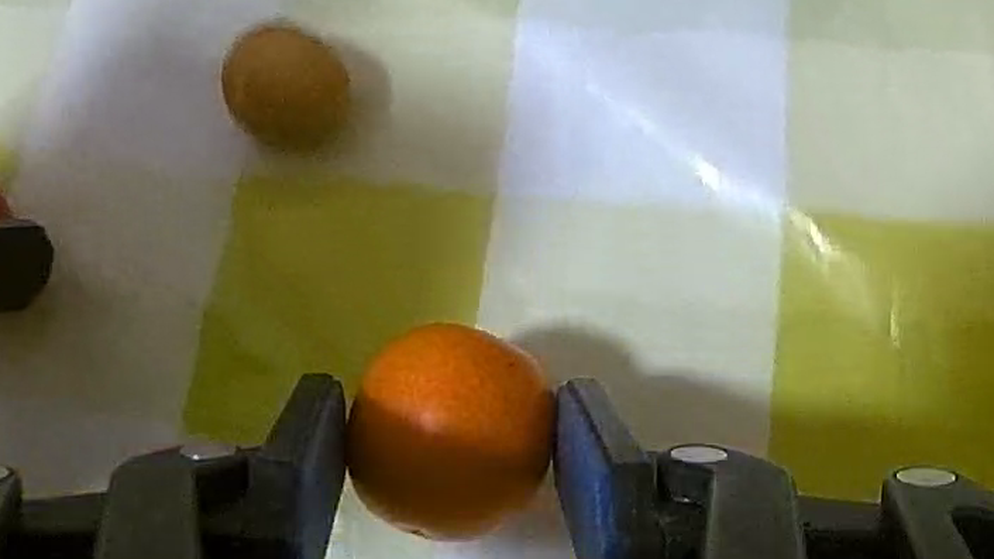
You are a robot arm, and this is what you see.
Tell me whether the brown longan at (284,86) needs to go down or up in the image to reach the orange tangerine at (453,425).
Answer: Down
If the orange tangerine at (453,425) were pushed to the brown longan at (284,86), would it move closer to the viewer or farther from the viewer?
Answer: Farther
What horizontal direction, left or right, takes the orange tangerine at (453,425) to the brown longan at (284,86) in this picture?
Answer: Left
